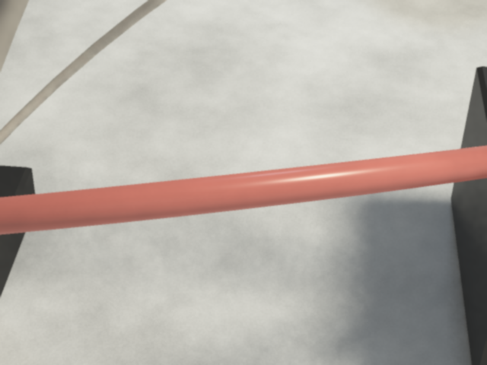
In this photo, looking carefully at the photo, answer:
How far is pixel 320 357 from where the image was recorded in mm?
410

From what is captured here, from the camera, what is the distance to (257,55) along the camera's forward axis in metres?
0.595

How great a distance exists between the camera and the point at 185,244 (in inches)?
18.18

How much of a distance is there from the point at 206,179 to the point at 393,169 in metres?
0.059

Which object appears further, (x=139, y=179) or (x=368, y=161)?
(x=139, y=179)

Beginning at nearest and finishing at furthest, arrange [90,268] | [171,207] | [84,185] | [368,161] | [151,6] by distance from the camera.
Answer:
[171,207], [368,161], [151,6], [90,268], [84,185]

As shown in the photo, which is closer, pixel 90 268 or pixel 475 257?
pixel 475 257

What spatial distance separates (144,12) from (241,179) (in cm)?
13.7

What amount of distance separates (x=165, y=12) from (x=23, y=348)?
0.286 m

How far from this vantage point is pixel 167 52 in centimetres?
59.4

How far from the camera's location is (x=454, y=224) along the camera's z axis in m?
0.473

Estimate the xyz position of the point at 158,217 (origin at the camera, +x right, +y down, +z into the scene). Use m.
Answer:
(-0.024, 0.010, 0.285)

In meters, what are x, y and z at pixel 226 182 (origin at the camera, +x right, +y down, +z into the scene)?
(-0.005, 0.000, 0.286)

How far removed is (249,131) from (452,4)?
7.75 inches

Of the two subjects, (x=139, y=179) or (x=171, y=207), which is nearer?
(x=171, y=207)

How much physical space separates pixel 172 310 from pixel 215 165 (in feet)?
0.341

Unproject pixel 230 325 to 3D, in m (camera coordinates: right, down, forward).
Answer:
(-0.005, 0.060, 0.422)

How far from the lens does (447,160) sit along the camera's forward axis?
31.6 centimetres

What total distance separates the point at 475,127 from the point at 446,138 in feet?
0.325

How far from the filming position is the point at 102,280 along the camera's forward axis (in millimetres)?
442

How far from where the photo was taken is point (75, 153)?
51.4 cm

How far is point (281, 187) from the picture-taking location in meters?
0.289

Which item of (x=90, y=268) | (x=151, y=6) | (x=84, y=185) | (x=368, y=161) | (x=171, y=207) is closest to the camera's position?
(x=171, y=207)
